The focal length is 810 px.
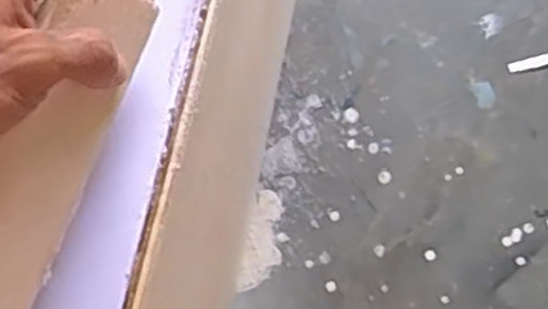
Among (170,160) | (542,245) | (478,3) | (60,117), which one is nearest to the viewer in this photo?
(60,117)

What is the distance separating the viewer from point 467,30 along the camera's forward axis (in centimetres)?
108.4

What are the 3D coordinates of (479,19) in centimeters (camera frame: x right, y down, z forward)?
(27.6, -18.1, 108.7)

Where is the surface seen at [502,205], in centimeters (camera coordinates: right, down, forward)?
(28.5, 6.4, 101.1)

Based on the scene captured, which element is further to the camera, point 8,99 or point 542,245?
point 542,245

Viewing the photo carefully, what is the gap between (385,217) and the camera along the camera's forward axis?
1.014m

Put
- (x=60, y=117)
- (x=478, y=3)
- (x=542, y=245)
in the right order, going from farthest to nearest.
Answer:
(x=478, y=3) → (x=542, y=245) → (x=60, y=117)

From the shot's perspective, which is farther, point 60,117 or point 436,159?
point 436,159

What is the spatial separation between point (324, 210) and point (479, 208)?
0.634ft

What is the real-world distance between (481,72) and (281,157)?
0.944ft

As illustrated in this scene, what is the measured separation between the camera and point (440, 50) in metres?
1.075

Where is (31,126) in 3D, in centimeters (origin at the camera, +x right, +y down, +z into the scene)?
(-10.5, -1.2, 35.4)

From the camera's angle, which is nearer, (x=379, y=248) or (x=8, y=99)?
(x=8, y=99)

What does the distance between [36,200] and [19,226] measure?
13 millimetres

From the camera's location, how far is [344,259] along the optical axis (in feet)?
3.287

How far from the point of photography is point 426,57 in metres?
1.075

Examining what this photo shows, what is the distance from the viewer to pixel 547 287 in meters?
0.982

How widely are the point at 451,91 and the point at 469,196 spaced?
0.468ft

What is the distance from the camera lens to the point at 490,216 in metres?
1.007

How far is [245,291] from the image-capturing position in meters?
0.994

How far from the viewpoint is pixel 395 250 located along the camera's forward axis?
39.39 inches

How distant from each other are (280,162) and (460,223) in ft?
0.780

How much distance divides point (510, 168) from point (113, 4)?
757 mm
